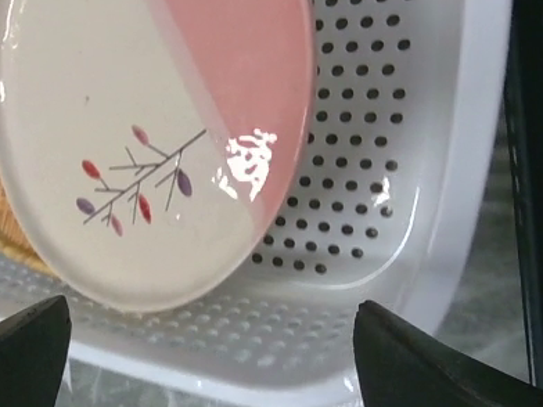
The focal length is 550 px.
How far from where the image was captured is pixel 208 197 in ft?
0.76

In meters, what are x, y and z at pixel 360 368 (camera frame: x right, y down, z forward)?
(0.023, 0.043, 0.139)

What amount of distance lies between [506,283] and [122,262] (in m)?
0.17

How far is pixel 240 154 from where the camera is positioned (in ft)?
0.73

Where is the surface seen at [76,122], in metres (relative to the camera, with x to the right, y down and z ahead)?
(-0.099, -0.041, 0.271)

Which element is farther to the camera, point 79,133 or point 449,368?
point 79,133

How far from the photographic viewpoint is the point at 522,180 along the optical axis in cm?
22.5

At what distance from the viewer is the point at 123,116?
254mm

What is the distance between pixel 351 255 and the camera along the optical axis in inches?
10.52

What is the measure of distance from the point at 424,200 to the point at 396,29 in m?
0.08

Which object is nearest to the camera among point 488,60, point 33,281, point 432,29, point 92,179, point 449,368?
point 449,368

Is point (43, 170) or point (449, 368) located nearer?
point (449, 368)

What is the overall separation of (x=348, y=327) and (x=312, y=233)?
57 millimetres

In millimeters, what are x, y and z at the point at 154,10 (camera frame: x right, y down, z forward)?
(-52, -84, 241)

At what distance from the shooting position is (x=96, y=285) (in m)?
0.27

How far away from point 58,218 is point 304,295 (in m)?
0.14

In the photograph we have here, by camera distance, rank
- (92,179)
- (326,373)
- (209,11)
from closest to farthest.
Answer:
1. (326,373)
2. (209,11)
3. (92,179)

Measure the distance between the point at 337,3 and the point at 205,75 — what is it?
0.08 m

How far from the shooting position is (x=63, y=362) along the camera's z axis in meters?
0.14

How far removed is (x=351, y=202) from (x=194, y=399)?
155 millimetres

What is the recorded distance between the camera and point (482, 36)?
15.9cm

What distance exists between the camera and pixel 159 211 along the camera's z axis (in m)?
0.25
